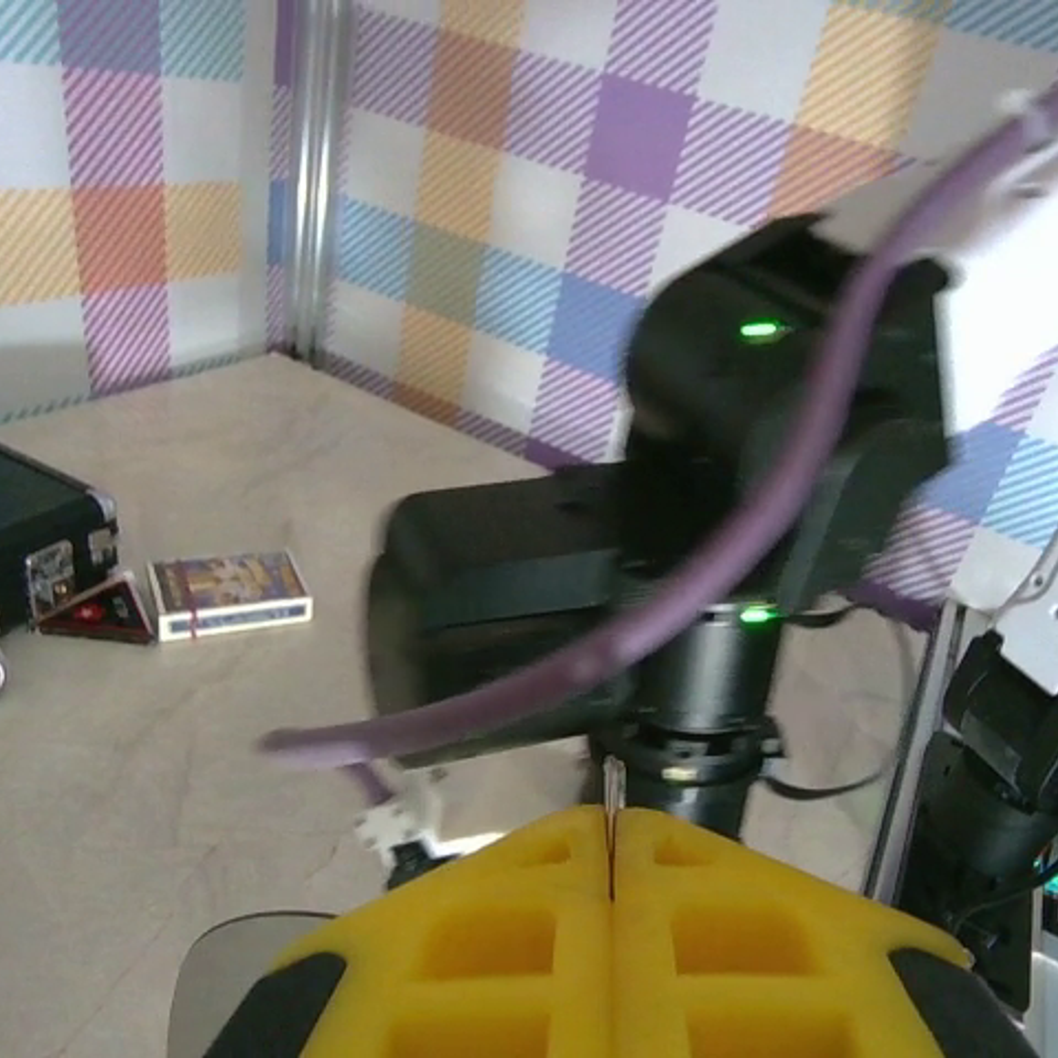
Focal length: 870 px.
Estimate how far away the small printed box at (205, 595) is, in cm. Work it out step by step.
Real size ≈ 8.7 cm
Edge pixels: (154, 603), (302, 582)
Apparent size = √((302 − 154)² + (603 − 582)²) = 149 px
Distance = focal length × real size / apparent size = 870 × 8.7 / 149 = 50.8 cm
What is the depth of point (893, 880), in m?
0.477
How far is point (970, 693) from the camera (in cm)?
44.8
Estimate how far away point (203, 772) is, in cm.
43.6
